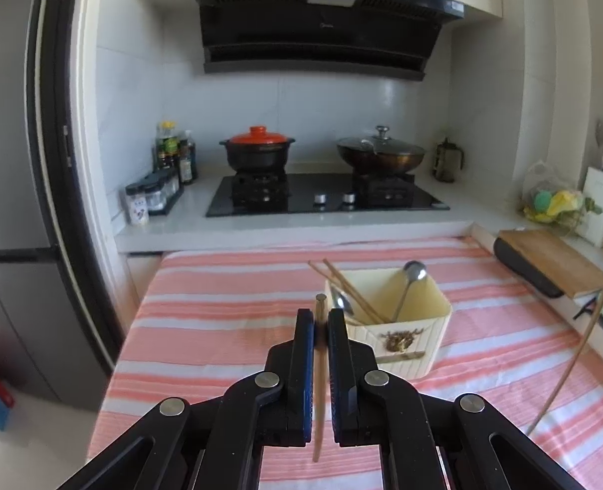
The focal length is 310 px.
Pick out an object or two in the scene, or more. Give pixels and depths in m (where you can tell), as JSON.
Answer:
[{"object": "cutting board", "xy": [549, 258], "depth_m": 0.580}, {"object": "cream utensil holder", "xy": [407, 331], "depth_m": 0.361}, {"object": "metal spoon", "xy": [410, 281], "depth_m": 0.462}, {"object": "wok", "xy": [380, 154], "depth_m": 0.901}, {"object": "black pot", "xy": [257, 154], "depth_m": 0.924}, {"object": "wooden chopstick", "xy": [318, 388]}]

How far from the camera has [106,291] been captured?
718mm

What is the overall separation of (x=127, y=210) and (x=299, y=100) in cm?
79.5

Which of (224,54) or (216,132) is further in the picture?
(216,132)

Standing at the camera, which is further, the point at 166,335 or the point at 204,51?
the point at 204,51

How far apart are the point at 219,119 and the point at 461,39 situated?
112.9 cm

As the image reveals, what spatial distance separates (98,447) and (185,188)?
97.0 centimetres

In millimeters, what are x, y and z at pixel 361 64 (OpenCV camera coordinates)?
(230, -709, 1047)

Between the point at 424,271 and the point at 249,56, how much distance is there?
99.8 centimetres

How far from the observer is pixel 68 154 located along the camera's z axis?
54.4cm

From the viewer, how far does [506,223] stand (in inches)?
32.26

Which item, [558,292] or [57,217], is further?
[57,217]

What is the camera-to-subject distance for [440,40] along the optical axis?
108.8 cm

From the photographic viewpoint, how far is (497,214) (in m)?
0.893

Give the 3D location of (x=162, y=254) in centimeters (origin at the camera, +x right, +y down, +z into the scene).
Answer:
(-37.5, 2.7, 77.1)

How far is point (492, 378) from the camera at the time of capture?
394 millimetres

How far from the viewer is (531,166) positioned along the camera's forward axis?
2.818 feet

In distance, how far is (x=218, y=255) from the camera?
75.1cm
